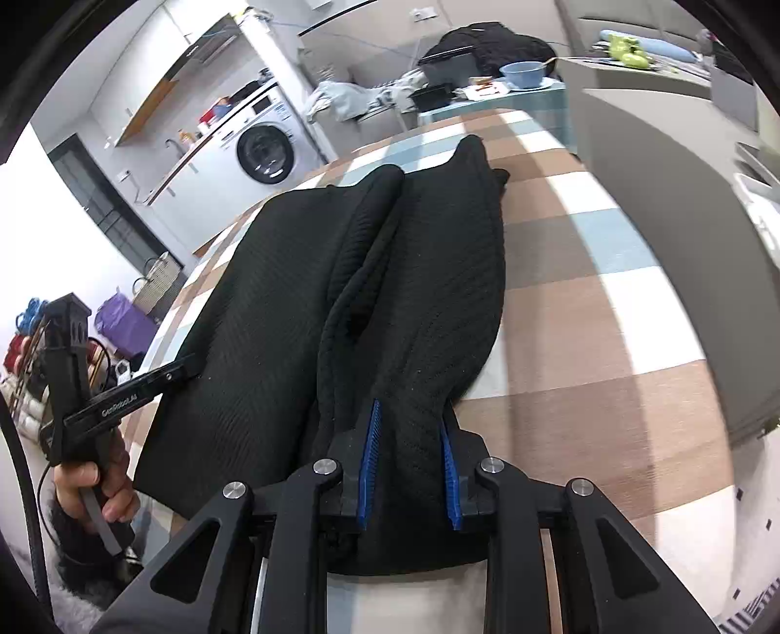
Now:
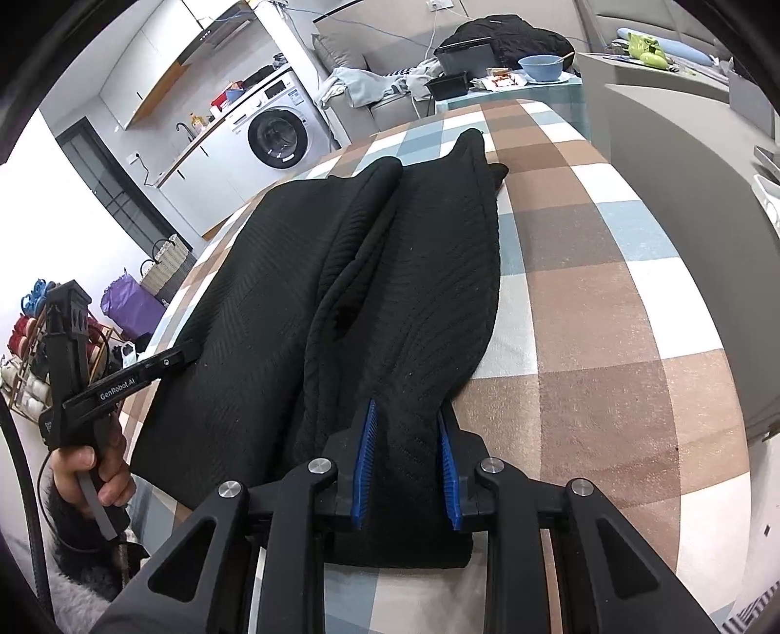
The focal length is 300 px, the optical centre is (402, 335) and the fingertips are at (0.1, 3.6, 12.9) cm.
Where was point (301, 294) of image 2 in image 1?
[309, 302]
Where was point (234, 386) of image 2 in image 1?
[243, 397]
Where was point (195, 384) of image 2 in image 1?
[199, 398]
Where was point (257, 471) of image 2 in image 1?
[272, 478]
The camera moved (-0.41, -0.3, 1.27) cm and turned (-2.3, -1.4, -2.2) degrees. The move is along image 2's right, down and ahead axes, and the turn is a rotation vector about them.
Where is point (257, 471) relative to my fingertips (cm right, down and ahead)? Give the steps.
Match in image 1: (272, 478)
Lens distortion: too large to triangulate
Depth by eye: about 14.6 cm
Right of the camera: about -8.4 cm
Down from the camera: about 7.9 cm
From the fingertips = (right, down, depth) - fingertips = (-8.4, 7.9, 14.6) - (0.1, 3.6, 12.9) = (-8.5, 4.3, 1.7) cm
Would closing now pinch that exact spot? no
